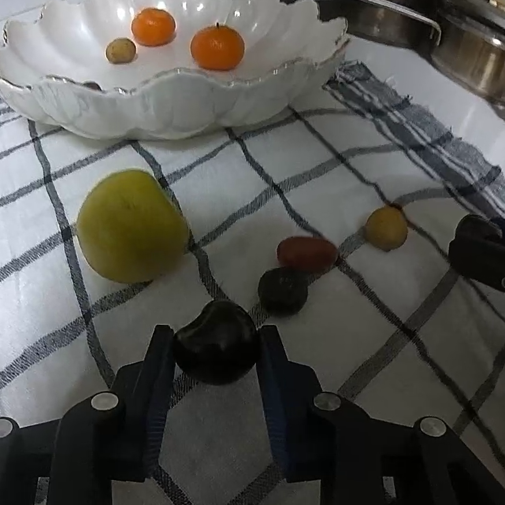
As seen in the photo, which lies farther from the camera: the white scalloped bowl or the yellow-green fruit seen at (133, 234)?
white scalloped bowl
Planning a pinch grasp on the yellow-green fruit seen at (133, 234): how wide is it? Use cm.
4.2
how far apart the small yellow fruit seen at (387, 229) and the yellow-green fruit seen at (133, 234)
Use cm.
12.4
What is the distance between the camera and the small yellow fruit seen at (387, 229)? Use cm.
16.7
